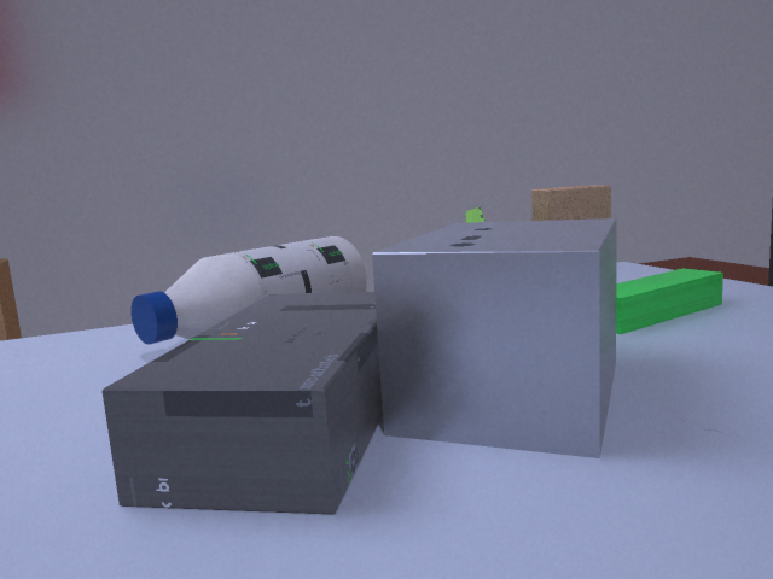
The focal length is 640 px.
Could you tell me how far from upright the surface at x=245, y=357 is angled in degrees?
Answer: 90°
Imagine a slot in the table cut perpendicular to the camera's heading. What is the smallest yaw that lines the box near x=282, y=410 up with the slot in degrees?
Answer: 80°
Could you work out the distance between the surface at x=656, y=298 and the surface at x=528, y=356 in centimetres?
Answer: 21.2 centimeters
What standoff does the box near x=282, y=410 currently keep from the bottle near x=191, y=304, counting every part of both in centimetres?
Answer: 3.5 centimeters
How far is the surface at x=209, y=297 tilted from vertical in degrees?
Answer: 21°
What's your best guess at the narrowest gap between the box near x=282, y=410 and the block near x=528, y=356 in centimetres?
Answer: 0.5 centimeters
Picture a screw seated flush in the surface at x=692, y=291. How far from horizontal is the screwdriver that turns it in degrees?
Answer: 0°
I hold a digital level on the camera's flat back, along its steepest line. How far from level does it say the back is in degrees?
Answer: 79°
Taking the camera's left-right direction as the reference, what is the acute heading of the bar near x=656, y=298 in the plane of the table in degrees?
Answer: 33°
